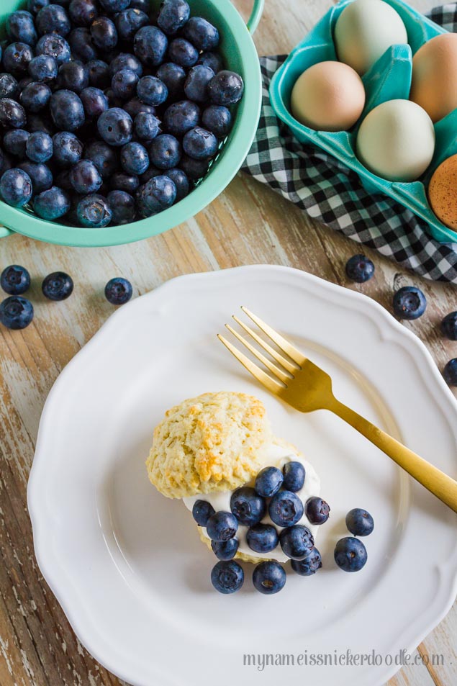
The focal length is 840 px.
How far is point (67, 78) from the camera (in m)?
0.416
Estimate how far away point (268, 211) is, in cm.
50.5
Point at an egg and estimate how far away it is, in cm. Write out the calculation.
Pixel: (396, 140)
Opposite edges: (391, 180), (401, 100)
Span in the image = √((401 − 391)² + (180 − 100)²) = 81 px
Physical span ≈ 4.4 cm
Distance = focal length × physical span ÷ span in the image = 840 × 4.4 ÷ 81 = 45.6 cm
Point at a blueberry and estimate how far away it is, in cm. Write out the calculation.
Pixel: (67, 110)
Opposite edges: (58, 91), (75, 130)
Span in the image = √((75 − 58)² + (130 − 91)²) = 43 px
Physical span ≈ 2.1 cm
Distance = focal length × physical span ÷ span in the image = 840 × 2.1 ÷ 43 = 41.0 cm
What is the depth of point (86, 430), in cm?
44.9
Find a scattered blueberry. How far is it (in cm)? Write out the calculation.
Pixel: (247, 506)
Opposite edges: (237, 488), (256, 523)
Span in the image = √((256 − 237)² + (523 − 488)²) = 40 px
Physical span ≈ 1.9 cm
Distance = focal length × physical span ÷ span in the image = 840 × 1.9 ÷ 40 = 39.9 cm
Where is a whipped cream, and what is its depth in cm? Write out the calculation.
Pixel: (304, 494)
Opposite edges: (206, 537), (314, 469)
Span in the image = √((314 − 206)² + (537 − 469)²) = 128 px
Physical span ≈ 6.3 cm
Distance = focal length × physical span ÷ span in the image = 840 × 6.3 ÷ 128 = 41.3 cm
